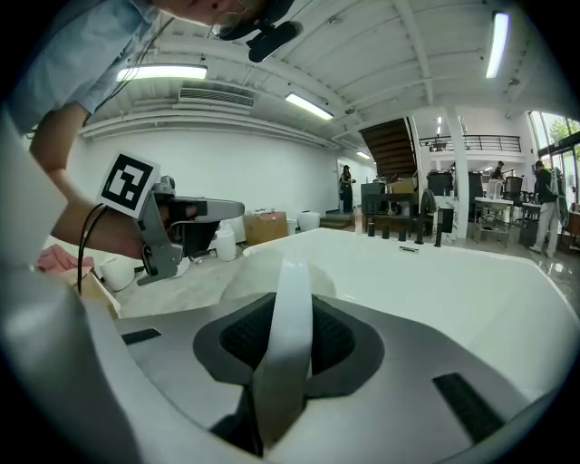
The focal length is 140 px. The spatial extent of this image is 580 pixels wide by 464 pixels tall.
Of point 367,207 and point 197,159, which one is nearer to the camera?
point 197,159

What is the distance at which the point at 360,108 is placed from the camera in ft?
7.68

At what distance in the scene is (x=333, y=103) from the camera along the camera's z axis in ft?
7.34

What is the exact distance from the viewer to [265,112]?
8.076 ft

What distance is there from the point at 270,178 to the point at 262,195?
45.8cm

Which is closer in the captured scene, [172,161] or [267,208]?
[172,161]

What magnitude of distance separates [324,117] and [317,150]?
5.691 ft

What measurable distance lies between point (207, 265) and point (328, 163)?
4.54 meters

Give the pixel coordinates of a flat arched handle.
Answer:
(288, 325)

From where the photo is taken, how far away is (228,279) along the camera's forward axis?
4.932ft

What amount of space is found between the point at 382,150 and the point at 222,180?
448.2 cm

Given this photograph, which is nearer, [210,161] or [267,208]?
[210,161]

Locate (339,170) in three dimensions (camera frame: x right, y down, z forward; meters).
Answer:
(1.796, -2.041, 4.753)

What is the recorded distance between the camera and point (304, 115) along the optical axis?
2698 millimetres

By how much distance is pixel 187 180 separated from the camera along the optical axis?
82.28 inches

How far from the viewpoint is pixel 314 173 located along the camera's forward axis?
4.03 m

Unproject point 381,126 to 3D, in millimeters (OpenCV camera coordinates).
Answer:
(2401, -2624, 2743)

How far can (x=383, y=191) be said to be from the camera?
299.2 centimetres
